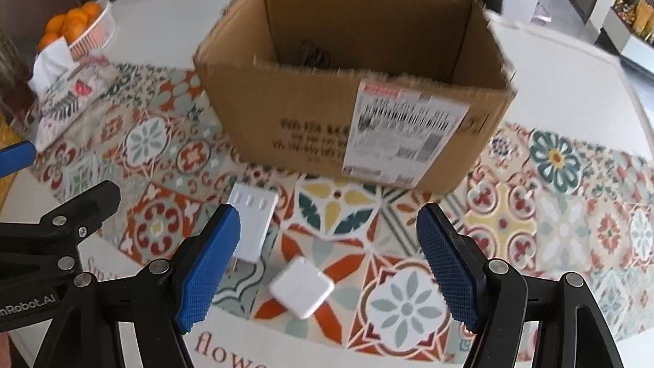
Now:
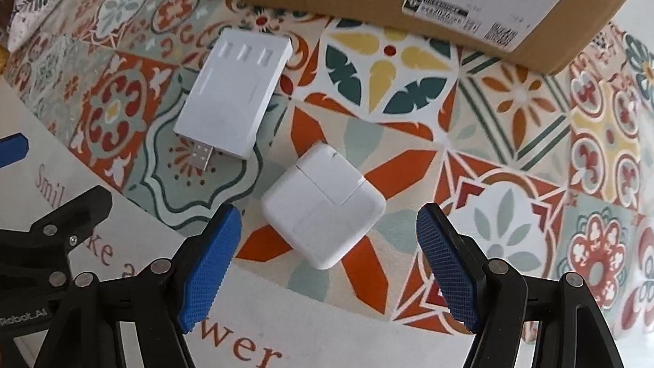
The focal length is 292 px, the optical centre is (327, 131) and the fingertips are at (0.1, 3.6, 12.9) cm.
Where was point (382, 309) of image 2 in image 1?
[340, 342]
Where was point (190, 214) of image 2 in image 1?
[223, 295]
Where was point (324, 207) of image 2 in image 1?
[302, 286]
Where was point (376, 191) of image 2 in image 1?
[329, 279]
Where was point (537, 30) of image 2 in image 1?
[425, 176]
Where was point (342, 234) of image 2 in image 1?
[313, 299]
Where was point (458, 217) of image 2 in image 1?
[380, 289]
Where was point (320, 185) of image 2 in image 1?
[299, 276]
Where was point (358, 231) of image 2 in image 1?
[321, 298]
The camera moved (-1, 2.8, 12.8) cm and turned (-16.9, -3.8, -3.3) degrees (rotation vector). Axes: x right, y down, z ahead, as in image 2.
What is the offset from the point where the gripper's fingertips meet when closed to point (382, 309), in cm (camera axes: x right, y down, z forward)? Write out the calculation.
Same point in image 1: (340, 342)
Lens distortion: too large to triangulate
Estimated depth ≈ 12.9 cm
Right of the camera ≈ 2.8 cm
Down from the camera ≈ 9.2 cm
Offset = (right, down, depth) - fingertips = (2.8, 9.2, 12.9) - (0.1, 3.6, 12.9) = (2.7, 5.6, 0.0) cm
Would closing now pinch that exact spot? no
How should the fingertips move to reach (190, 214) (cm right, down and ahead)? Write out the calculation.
Same point in image 1: (223, 295)
Lens distortion: too large to triangulate
Estimated depth ≈ 15.5 cm
Right of the camera ≈ -8.2 cm
Down from the camera ≈ 4.9 cm
Offset = (right, down, depth) - fingertips = (-8.2, 4.9, 15.5) - (0.1, 3.6, 12.9) = (-8.3, 1.3, 2.6) cm
Would closing now pinch that exact spot? no
